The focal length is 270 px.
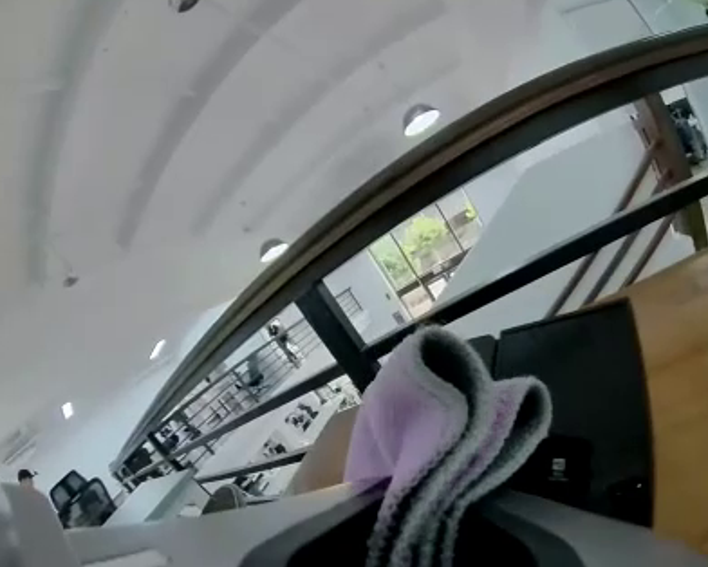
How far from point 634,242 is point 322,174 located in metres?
5.499

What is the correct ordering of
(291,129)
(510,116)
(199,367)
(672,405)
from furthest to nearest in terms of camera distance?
(291,129)
(199,367)
(510,116)
(672,405)

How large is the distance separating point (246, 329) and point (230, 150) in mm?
4780

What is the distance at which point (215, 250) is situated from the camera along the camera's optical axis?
6.130 meters

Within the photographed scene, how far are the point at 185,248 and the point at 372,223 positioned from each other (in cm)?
620.4

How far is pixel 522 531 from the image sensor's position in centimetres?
4.2

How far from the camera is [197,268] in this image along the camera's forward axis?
19.225ft

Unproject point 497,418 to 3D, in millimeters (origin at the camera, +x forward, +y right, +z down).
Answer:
(70, 44, 41)

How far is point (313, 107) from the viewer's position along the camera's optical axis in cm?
439.7

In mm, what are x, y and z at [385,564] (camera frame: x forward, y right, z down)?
(54, 4, 81)

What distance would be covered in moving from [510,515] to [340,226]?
474 mm

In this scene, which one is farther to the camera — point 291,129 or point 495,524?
point 291,129

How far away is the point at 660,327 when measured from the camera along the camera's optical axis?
0.171 m

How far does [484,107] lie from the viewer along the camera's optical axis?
0.366 metres

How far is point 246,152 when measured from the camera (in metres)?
4.663

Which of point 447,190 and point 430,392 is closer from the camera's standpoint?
point 430,392

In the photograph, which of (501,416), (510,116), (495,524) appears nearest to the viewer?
(495,524)

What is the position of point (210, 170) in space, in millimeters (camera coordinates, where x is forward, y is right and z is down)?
(4576, -2418, -1928)

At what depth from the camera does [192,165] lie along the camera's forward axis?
4.253 m

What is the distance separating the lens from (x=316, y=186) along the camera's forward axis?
6.052 meters

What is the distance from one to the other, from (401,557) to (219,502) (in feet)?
3.357

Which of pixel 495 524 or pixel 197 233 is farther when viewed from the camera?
pixel 197 233
